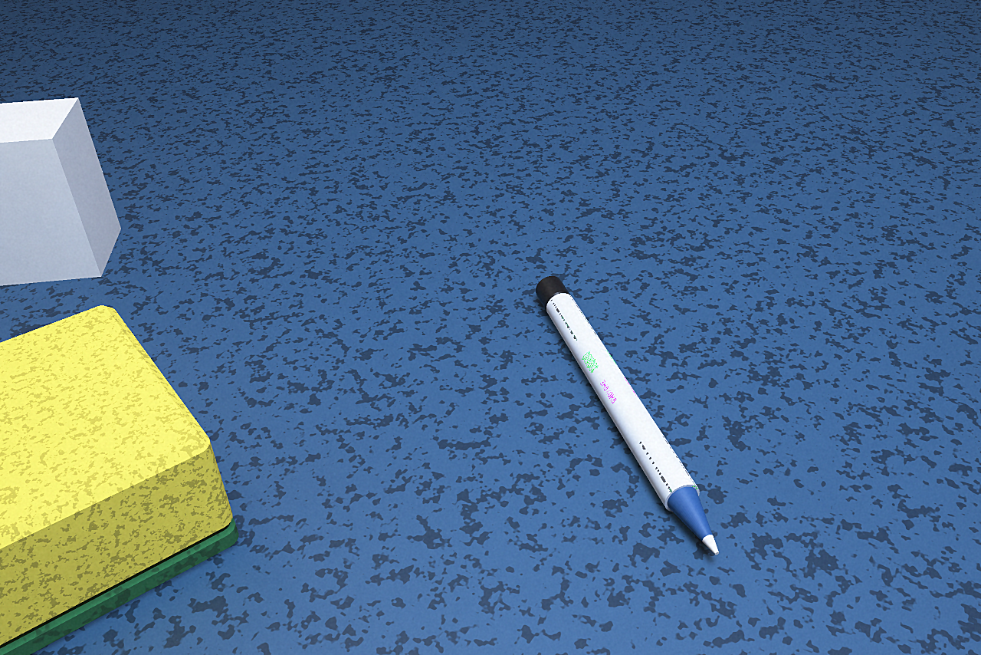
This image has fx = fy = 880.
Taking depth into account, what's the distance between the spot at pixel (17, 357) and the pen at (626, 410)?
(A) 155 mm (B) 331 mm
Answer: A
Calculate the distance from the spot at pixel (122, 499) to the spot at pixel (11, 131).
(A) 23 mm (B) 43 mm (C) 159 mm (D) 83 mm
Answer: C
Determine whether the spot at pixel (293, 218) is positioned farther from the camera than the pen at (626, 410).
(A) No (B) Yes
Answer: B
Which object has the greater depth, the spot at pixel (637, 69) or the spot at pixel (222, 466)?
(A) the spot at pixel (637, 69) (B) the spot at pixel (222, 466)
Answer: A
Work out how far the spot at pixel (11, 131) is from the camera's viewpoint.
(A) 282 mm (B) 128 mm
Answer: A
